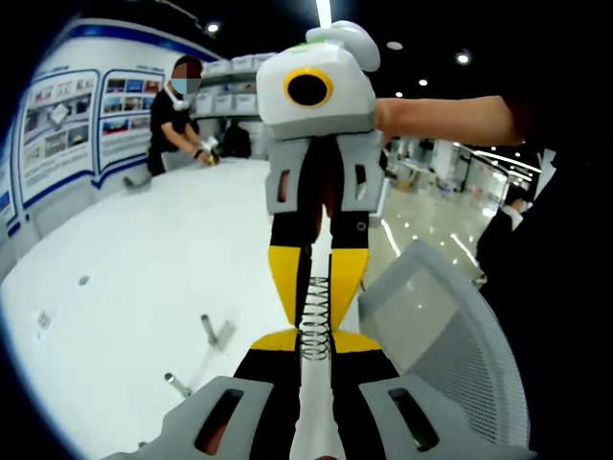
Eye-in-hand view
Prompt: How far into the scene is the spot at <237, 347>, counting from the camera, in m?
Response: Its depth is about 0.245 meters.

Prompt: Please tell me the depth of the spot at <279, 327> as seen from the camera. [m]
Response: Around 0.292 meters.

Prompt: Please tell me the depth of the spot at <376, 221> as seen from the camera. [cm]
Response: About 11.8 centimeters.

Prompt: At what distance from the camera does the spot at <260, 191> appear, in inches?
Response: About 34.9 inches.

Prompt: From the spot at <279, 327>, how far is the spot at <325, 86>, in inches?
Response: Approximately 12.1 inches.

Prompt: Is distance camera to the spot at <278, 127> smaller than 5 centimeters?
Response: no

